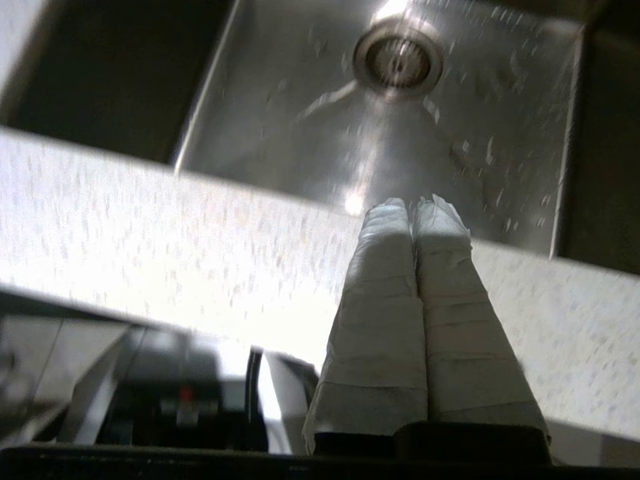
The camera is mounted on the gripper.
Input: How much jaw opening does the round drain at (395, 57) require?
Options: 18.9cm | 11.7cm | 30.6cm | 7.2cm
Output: 11.7cm
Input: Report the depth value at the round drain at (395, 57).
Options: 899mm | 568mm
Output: 568mm
